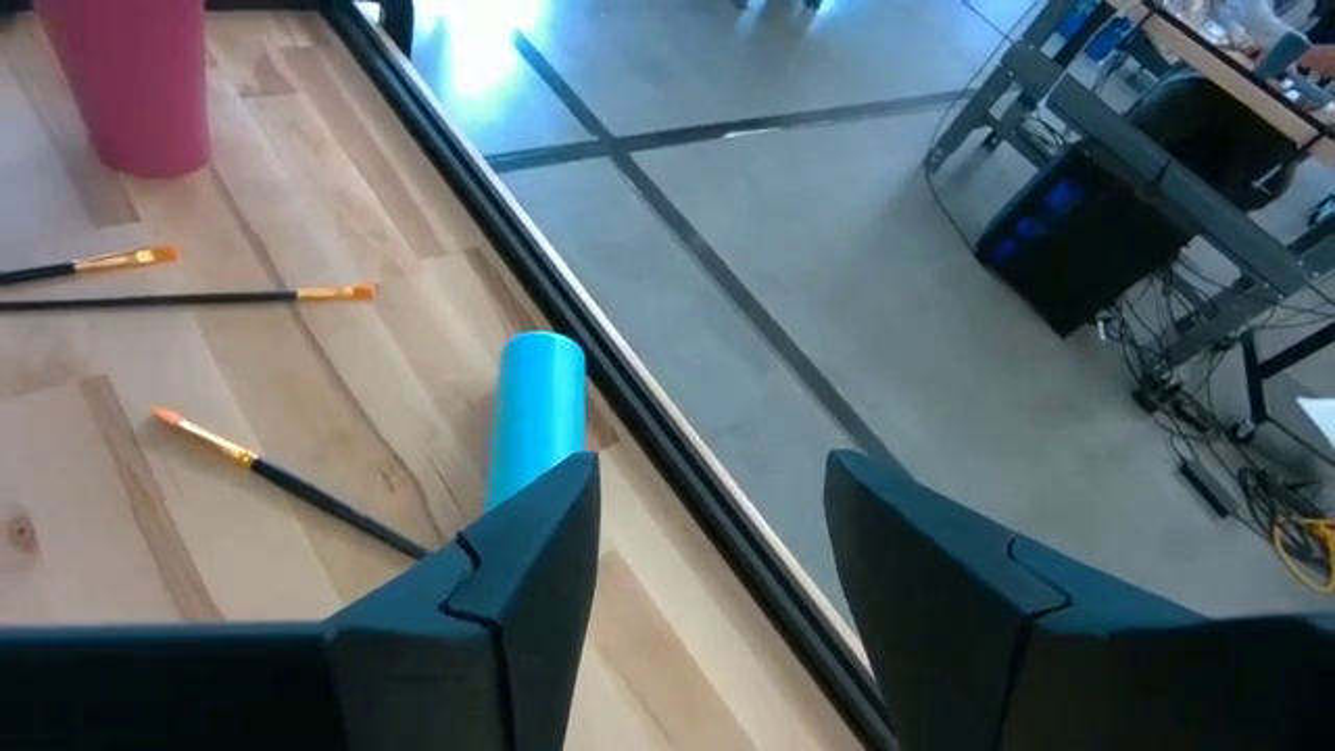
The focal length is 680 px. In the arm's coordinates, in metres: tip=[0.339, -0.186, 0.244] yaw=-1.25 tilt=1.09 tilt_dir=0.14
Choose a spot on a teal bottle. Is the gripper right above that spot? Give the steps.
Teal bottle: at (539, 407)
Spot straight below the gripper: below the image
Gap right in the image: about -0.012 m
Gap up in the image: about 0.158 m
Image right, in the arm's axes = (cos(yaw), sin(yaw)) = (cos(-1.25), sin(-1.25)) = (0.315, -0.949)
Image up, in the arm's axes = (-sin(yaw), cos(yaw)) = (0.949, 0.315)
Move = gap right * image right + gap up * image up = -0.012 * (0.315, -0.949) + 0.158 * (0.949, 0.315) = (0.146, 0.061) m
Goal = tip + move = (0.339, -0.186) + (0.146, 0.061) = (0.485, -0.125) m
Length of the move = sqrt(0.146^2 + 0.061^2) = 0.158 m
Lined up (within 0.02 m)? 0.158 >= 0.02, so no
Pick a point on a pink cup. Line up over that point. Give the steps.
Pink cup: at (136, 86)
Spot straight below the gripper: below the image
Gap right in the image: about -0.252 m
Gap up in the image: about 0.291 m
Image right, in the arm's axes = (cos(yaw), sin(yaw)) = (cos(-1.25), sin(-1.25)) = (0.315, -0.949)
Image up, in the arm's axes = (-sin(yaw), cos(yaw)) = (0.949, 0.315)
Move = gap right * image right + gap up * image up = -0.252 * (0.315, -0.949) + 0.291 * (0.949, 0.315) = (0.197, 0.331) m
Goal = tip + move = (0.339, -0.186) + (0.197, 0.331) = (0.536, 0.145) m
Length of the move = sqrt(0.197^2 + 0.331^2) = 0.385 m
Lined up before the move (within 0.02 m)? 0.385 >= 0.02, so no
